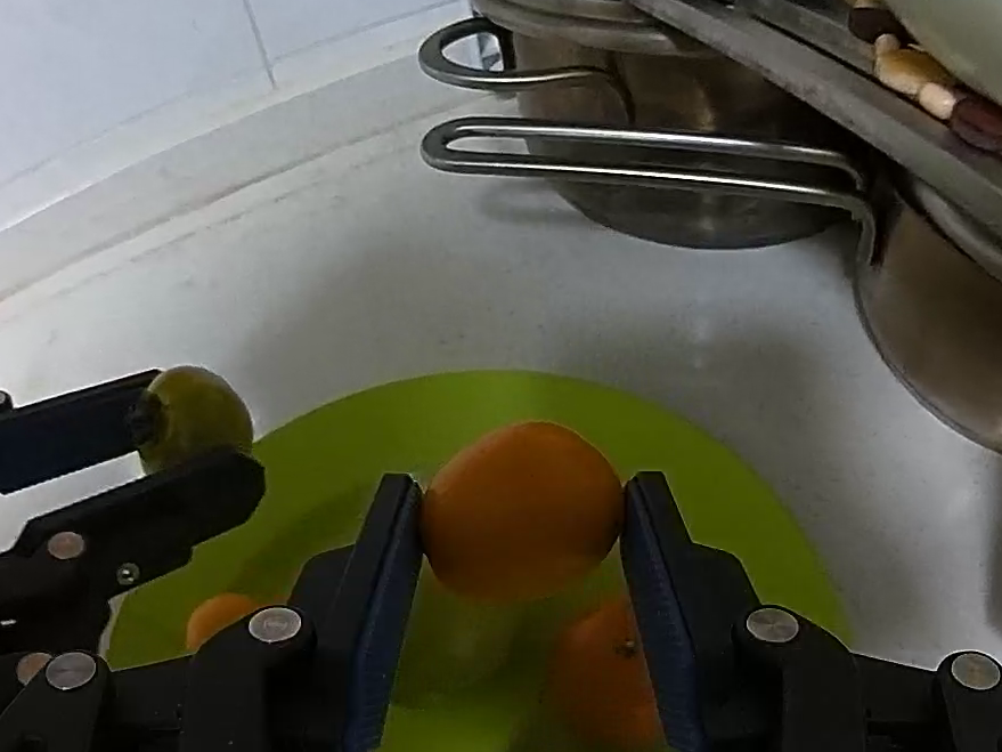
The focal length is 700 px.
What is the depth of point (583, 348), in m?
0.273
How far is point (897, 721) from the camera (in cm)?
6.1
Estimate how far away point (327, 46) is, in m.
0.384
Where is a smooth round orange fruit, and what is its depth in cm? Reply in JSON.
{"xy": [526, 508], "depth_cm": 10.8}
